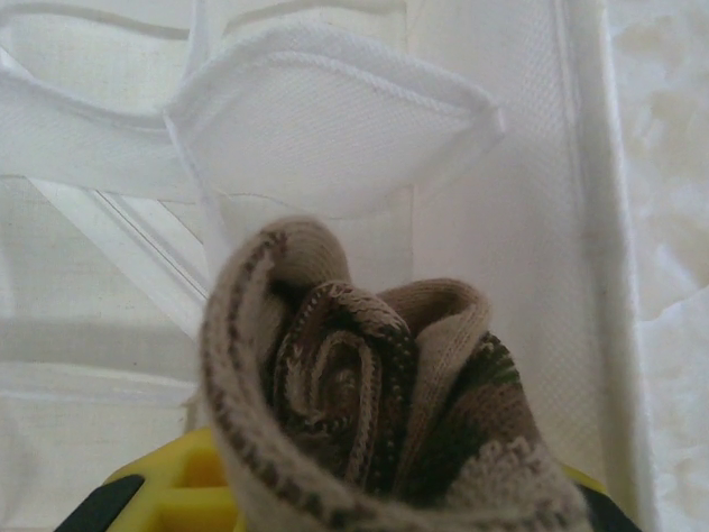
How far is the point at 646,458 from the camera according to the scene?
0.177 meters

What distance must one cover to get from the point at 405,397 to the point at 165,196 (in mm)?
130

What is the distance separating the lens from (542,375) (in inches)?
6.91

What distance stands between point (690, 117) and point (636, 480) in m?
0.159

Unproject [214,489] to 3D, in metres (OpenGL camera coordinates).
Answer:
(-0.019, -0.031, -0.060)

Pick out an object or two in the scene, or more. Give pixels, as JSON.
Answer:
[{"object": "box", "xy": [332, 109]}, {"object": "rolled sock", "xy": [355, 391]}]

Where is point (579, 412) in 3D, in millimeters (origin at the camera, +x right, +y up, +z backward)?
(90, -58, -176)

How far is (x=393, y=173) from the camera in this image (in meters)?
0.172

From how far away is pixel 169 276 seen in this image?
161 mm

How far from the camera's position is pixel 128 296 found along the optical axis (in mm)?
159

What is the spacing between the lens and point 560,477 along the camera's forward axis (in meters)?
0.061

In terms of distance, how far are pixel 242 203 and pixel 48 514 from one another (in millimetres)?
127

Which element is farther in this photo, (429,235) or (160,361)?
(429,235)

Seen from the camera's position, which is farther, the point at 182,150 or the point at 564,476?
the point at 182,150

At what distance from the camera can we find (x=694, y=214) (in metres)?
0.194

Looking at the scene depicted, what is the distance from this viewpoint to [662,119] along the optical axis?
0.647ft

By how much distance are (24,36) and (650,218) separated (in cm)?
26.2

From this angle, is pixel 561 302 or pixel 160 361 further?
pixel 561 302
